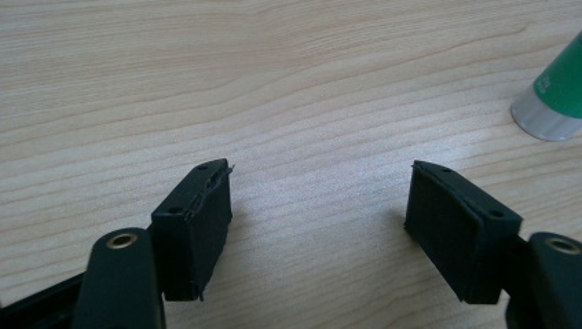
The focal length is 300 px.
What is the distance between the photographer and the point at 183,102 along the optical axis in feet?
0.437

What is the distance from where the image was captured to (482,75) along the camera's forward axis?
0.143 meters

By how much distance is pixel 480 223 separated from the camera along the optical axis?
6.2 centimetres

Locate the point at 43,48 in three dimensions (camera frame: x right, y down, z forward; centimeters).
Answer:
(-12.6, -5.9, 14.9)

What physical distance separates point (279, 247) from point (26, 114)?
0.413ft

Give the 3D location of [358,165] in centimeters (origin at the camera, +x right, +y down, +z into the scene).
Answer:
(2.7, 0.1, 11.8)

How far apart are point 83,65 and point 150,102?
1.79 inches

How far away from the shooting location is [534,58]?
0.149 m

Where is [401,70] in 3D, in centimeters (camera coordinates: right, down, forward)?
(5.3, -4.5, 14.4)

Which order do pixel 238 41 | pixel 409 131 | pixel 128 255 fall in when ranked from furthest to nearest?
pixel 238 41 → pixel 409 131 → pixel 128 255

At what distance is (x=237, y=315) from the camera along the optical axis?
92mm

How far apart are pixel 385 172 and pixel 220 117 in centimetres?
7.3

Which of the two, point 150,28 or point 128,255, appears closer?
point 128,255

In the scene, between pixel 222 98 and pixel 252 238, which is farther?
pixel 222 98

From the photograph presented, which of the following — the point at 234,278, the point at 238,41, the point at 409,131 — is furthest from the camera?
the point at 238,41

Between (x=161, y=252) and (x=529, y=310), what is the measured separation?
7.5cm

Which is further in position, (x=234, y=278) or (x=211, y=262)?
(x=234, y=278)

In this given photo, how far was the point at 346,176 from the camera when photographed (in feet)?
0.381

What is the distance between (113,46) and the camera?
15.1 centimetres

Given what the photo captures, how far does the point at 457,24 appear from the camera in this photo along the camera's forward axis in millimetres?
162

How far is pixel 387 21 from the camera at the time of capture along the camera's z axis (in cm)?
16.3

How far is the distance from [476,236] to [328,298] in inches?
1.97

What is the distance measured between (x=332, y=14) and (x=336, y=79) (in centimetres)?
5.0
